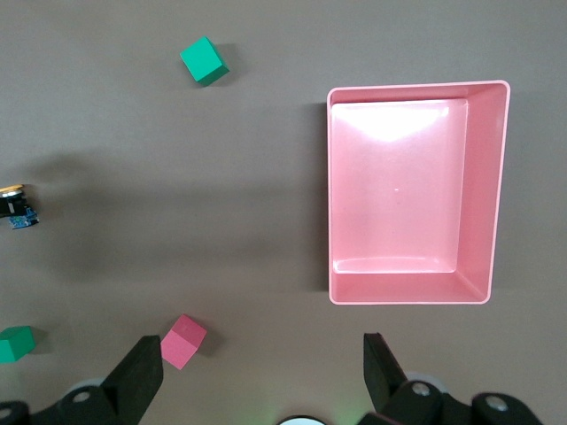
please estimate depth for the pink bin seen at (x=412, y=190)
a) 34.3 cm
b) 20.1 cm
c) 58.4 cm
c
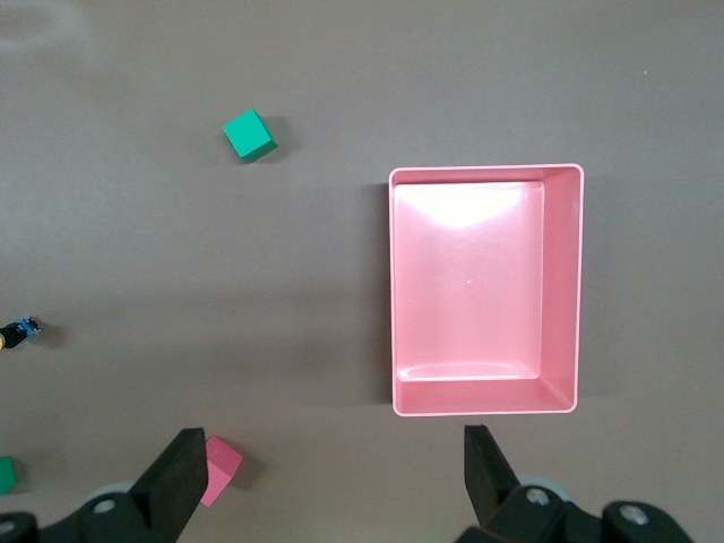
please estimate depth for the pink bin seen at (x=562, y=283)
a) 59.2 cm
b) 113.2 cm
a
